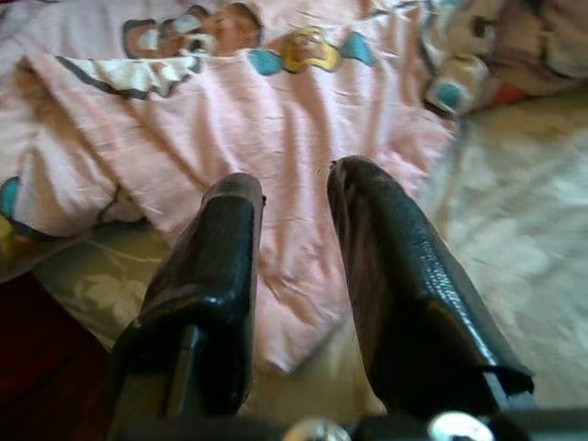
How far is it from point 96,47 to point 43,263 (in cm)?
24.7

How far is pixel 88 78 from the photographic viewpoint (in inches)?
13.50

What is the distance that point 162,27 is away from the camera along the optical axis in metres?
0.498

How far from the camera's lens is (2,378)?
701 mm

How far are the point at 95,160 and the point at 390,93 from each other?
11.19 inches

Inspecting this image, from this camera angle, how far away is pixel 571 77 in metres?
0.388

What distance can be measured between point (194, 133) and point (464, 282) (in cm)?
29.7

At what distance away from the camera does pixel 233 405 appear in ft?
0.266

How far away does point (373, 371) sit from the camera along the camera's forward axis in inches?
3.22

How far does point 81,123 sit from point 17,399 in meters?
0.724

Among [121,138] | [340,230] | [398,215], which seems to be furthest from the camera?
[121,138]

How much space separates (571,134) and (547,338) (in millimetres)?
234

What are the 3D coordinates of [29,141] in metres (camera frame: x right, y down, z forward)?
(-0.226, -0.065, 0.316)

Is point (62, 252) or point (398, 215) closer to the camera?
point (398, 215)

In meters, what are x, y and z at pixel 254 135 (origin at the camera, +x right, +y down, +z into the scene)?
(-0.034, -0.075, 0.337)

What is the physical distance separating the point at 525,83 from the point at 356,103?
19.8 cm

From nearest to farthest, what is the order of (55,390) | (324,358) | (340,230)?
(340,230)
(324,358)
(55,390)

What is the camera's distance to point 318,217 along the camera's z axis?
0.304 m

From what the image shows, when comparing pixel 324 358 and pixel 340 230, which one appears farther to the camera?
pixel 324 358

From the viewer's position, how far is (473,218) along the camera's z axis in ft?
1.060

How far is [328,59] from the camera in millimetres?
390

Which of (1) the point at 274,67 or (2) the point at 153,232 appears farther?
(1) the point at 274,67

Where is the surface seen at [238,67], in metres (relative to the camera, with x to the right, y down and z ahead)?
(-0.057, -0.160, 0.391)
